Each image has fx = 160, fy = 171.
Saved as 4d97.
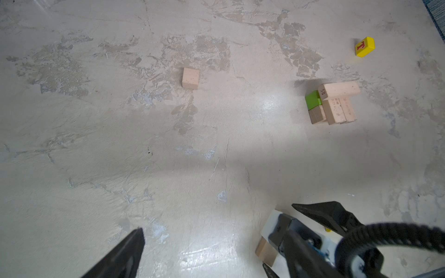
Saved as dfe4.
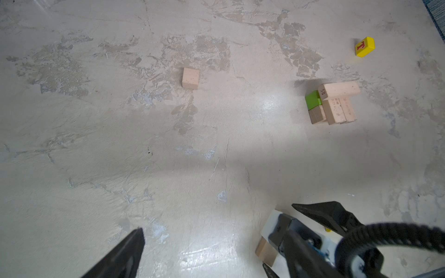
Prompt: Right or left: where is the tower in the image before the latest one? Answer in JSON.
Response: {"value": "right"}

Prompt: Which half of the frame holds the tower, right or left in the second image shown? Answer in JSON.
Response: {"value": "right"}

